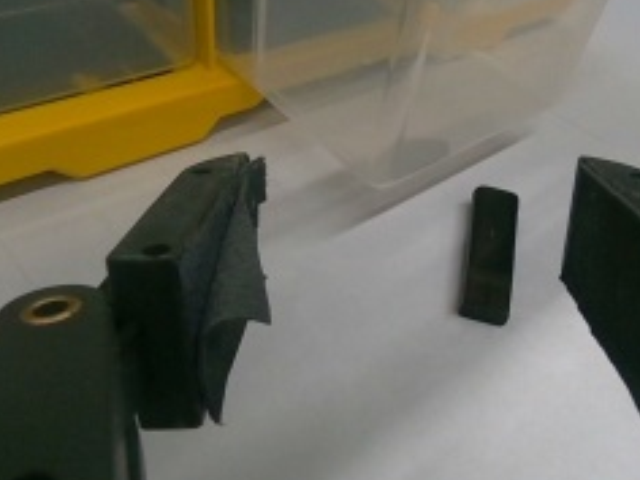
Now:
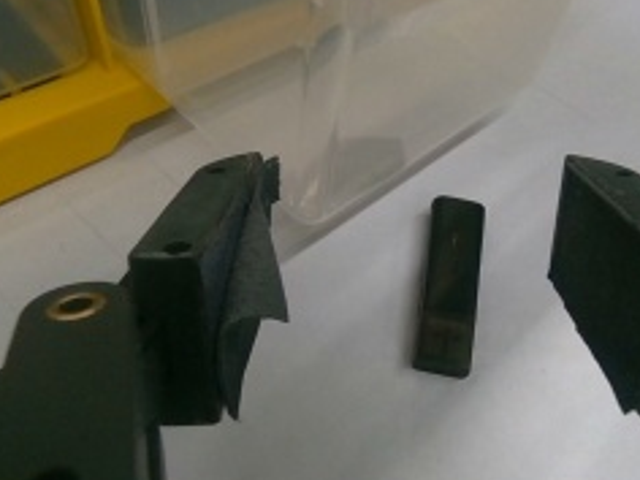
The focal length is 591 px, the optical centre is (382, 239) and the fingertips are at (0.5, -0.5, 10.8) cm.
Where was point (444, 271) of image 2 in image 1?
[485, 241]
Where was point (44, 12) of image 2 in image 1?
[159, 25]
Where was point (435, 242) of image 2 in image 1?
[476, 222]
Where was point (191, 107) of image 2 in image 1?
[284, 102]
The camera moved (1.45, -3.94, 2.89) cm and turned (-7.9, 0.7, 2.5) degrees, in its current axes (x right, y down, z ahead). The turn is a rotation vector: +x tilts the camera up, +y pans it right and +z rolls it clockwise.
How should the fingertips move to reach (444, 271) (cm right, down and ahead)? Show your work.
Match in image 1: (485, 241)
Lens distortion: small
Corrected for the turn = (485, 241) rotated by (7.9, -0.7, -2.5) degrees = (477, 155)
Disparity in y = 155 - 271 = -116 px
Pixels from centre = 155 - 239 = -84 px
Depth = (focal length × move down - pixels from centre × move ahead) / disparity = (591 × (-3.94) - (-84) × 2.89) / (-116) = (-2328.54 - (-242.76)) / (-116) = -2085.78 / (-116) = 18.0 cm
Right of the camera = (x - centre x) × depth / focal length = (444 - 382) × 18.0 / 591 = 1.9 cm
Down from the camera = (y - centre y) × depth / focal length = (271 - 239) × 18.0 / 591 = 1.0 cm
Offset = (right, down, depth) - fingertips = (1.9, 1.0, 18.0) - (0.5, -0.5, 10.8) = (1.4, 1.5, 7.2) cm
Between the fingers? no
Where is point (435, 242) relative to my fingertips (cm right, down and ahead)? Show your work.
Match in image 1: (476, 222)
Lens distortion: small
Corrected for the turn = (476, 222) rotated by (7.9, -0.7, -2.5) degrees = (467, 136)
Disparity in y = 136 - 242 = -106 px
Pixels from centre = 136 - 239 = -103 px
Depth = (focal length × move down - pixels from centre × move ahead) / disparity = (591 × (-3.94) - (-103) × 2.89) / (-106) = (-2328.54 - (-297.67)) / (-106) = -2030.87 / (-106) = 19.2 cm
Right of the camera = (x - centre x) × depth / focal length = (435 - 382) × 19.2 / 591 = 1.7 cm
Down from the camera = (y - centre y) × depth / focal length = (242 - 239) × 19.2 / 591 = 0.1 cm
Offset = (right, down, depth) - fingertips = (1.7, 0.1, 19.2) - (0.5, -0.5, 10.8) = (1.2, 0.6, 8.4) cm
Between the fingers? no
